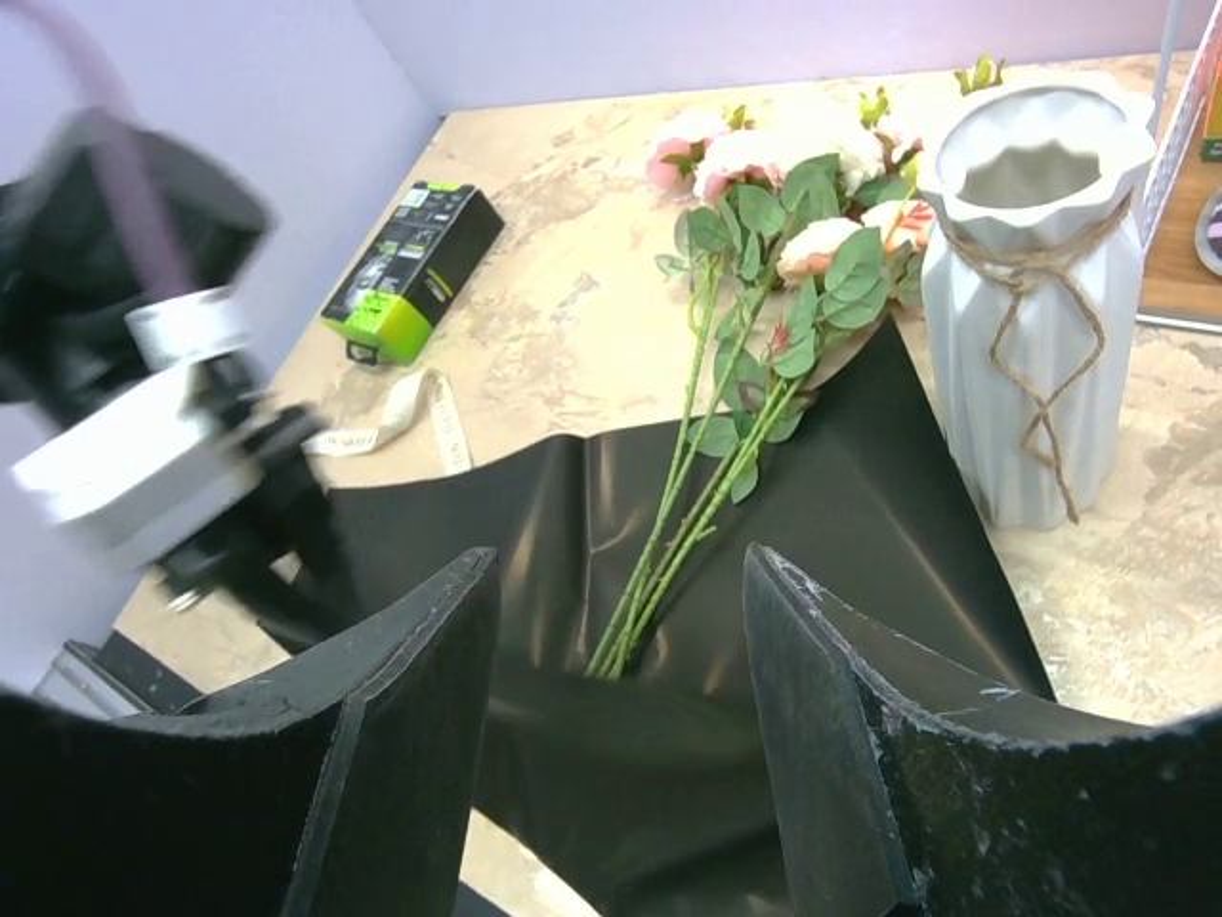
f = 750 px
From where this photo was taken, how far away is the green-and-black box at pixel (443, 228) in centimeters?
~71.6 cm
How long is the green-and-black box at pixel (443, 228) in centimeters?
~20.3 cm
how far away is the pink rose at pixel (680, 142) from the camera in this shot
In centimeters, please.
~62.5 cm
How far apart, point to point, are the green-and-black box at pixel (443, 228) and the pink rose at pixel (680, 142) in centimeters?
~24.2 cm
